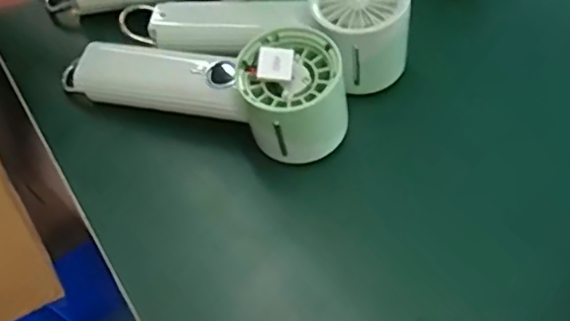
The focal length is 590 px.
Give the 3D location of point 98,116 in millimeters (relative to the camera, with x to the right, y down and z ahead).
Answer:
(-131, -31, 417)

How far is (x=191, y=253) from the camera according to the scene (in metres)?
0.40

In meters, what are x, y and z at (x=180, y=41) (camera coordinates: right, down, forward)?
(-0.072, -0.081, 0.402)

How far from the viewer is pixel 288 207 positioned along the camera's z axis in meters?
0.39

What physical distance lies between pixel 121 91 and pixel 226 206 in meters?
0.10

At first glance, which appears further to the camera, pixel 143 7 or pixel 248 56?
pixel 143 7

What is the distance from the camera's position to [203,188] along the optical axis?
1.311 ft

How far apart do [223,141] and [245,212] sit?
0.160 ft

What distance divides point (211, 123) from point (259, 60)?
6.4cm

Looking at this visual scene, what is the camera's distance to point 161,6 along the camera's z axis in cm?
41.6

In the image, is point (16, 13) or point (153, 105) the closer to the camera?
point (153, 105)

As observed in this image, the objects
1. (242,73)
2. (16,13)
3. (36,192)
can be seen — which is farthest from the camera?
(36,192)

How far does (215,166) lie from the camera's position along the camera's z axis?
0.40 m

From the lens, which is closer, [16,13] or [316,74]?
[316,74]

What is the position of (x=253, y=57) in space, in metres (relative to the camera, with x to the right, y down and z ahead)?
(-0.019, -0.061, 0.353)

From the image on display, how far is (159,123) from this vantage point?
0.41 meters

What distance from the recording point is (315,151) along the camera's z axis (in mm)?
372

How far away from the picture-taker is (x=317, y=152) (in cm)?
37.3

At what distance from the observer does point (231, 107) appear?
367mm

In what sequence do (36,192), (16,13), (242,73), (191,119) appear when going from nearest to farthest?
(242,73) < (191,119) < (16,13) < (36,192)

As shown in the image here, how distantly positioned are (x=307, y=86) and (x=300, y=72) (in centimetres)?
1.0

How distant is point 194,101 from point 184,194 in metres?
0.07

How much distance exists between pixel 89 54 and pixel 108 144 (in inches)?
2.58
